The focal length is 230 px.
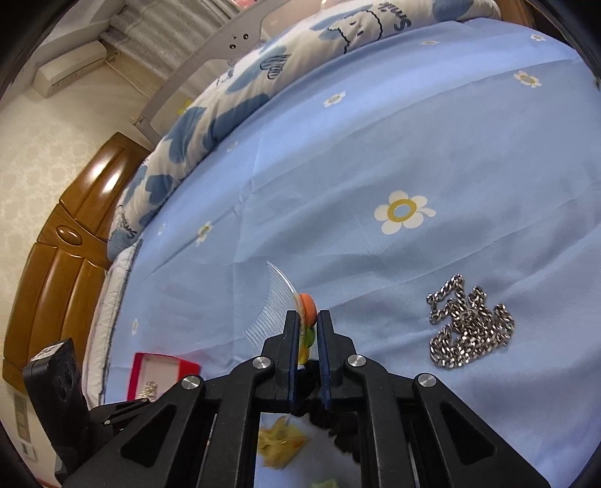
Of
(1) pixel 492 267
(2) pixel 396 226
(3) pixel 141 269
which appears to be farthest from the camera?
(3) pixel 141 269

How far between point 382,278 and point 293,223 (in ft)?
0.381

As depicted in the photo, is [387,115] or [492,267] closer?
[492,267]

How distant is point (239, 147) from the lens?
509mm

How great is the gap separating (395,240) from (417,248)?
0.019 m

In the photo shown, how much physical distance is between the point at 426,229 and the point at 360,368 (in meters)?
0.122

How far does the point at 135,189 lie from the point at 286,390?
1.065 meters

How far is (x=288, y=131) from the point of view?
0.379 m

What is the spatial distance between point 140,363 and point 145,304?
0.165 meters

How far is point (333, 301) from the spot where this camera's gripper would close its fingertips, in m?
0.047

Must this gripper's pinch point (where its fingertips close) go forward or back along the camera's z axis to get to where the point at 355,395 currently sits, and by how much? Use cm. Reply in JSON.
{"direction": "back", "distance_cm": 6.4}

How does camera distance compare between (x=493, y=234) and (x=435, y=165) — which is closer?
(x=493, y=234)

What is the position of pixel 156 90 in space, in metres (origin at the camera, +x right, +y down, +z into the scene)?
(-0.981, -1.105, 0.977)

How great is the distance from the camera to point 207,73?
969 mm

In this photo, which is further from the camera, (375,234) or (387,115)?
(387,115)

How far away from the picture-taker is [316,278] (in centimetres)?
19.1

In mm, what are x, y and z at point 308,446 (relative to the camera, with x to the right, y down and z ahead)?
(2, 131, 121)

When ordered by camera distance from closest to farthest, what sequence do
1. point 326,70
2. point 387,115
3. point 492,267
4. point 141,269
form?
point 492,267 → point 387,115 → point 326,70 → point 141,269

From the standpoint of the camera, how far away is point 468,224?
133mm

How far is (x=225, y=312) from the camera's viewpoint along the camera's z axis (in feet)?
0.790

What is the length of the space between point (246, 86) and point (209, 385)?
71.8 cm

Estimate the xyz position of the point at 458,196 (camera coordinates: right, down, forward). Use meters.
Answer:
(0.118, -0.048, 0.146)

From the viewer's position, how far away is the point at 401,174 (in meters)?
0.188

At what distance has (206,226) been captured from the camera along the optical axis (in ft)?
1.261

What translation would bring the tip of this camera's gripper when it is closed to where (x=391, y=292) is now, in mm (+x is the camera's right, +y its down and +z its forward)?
(57, -13, 20)

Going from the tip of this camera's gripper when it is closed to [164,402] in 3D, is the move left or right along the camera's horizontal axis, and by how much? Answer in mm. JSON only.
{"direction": "left", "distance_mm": 45}

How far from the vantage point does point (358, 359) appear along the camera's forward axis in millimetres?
78
